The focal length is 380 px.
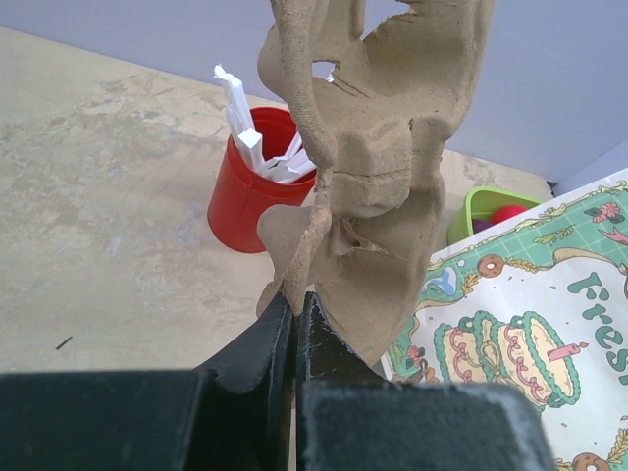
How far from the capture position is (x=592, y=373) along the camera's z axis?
0.263 metres

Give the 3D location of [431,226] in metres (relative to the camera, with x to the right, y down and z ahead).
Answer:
(0.053, -0.006, 0.182)

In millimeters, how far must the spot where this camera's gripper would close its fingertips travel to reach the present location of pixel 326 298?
50

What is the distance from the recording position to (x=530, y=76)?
0.644 metres

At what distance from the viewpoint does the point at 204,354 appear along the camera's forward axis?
419 mm

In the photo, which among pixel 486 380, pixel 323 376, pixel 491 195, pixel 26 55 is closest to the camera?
pixel 323 376

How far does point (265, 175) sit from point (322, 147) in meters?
0.268

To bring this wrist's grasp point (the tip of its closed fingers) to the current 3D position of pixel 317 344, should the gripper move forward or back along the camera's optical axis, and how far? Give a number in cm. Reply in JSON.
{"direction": "back", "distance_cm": 5.5}

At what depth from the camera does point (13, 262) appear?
390 mm

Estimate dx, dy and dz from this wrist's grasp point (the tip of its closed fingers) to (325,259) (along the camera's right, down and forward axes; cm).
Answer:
(1.1, -1.4, 4.3)

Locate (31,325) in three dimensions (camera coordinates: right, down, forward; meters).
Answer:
(-0.283, 0.085, 0.371)

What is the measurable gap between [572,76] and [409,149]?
69.8 cm

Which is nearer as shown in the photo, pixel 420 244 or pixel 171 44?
pixel 420 244

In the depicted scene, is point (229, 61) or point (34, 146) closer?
point (34, 146)

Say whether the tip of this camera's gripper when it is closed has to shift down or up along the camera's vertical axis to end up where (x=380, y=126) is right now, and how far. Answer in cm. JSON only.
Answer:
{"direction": "up", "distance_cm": 6.2}

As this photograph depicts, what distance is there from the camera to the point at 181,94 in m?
0.581

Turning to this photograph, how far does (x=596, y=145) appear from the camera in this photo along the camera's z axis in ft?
2.627

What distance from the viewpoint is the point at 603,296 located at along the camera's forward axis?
0.269 m

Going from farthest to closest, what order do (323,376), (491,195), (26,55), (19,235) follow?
(491,195)
(26,55)
(19,235)
(323,376)

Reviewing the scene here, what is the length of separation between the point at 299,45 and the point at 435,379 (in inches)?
11.82

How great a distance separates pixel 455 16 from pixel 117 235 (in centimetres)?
42.6

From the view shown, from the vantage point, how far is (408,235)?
0.184 metres

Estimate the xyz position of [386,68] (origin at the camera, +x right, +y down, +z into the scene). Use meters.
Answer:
(0.026, -0.068, 0.152)

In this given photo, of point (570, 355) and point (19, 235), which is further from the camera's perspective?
point (19, 235)

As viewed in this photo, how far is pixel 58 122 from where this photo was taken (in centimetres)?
48.2

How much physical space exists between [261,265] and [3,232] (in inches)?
11.01

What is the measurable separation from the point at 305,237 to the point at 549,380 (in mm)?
256
